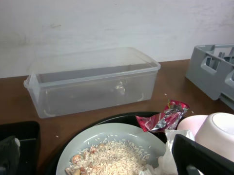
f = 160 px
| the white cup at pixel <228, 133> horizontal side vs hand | right |
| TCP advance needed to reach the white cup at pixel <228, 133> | 3.3 inches |
